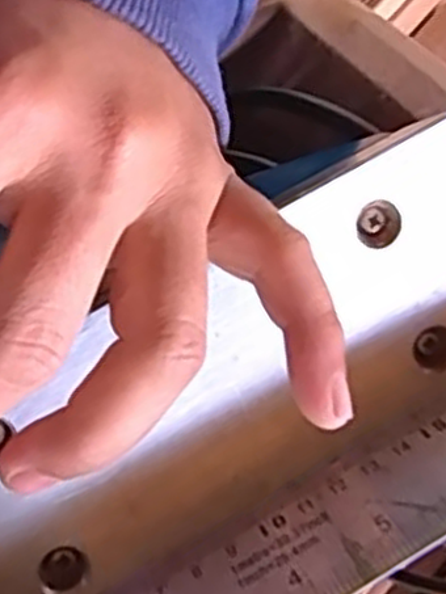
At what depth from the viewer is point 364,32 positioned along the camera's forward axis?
34.5 cm

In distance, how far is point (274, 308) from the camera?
8.13 inches

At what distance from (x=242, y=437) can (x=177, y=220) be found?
0.071 metres

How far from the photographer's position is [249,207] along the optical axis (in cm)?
21.0

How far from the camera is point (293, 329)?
0.665 ft

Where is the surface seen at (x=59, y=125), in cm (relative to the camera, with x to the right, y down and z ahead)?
(-3.4, -3.6, 17.6)

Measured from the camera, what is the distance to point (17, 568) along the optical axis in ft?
0.761

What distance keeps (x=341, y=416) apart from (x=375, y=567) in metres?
0.045

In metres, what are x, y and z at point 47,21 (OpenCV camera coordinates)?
(-0.039, -0.061, 0.183)

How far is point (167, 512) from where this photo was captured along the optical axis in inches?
9.42

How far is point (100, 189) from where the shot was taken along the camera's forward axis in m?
0.180

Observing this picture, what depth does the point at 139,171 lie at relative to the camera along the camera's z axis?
186 mm

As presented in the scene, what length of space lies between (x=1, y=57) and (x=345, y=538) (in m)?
0.143

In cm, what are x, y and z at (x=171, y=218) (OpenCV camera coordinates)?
(-1.2, -1.8, 19.3)

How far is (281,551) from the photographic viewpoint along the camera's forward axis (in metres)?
0.232

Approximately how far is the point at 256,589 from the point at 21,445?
71 millimetres
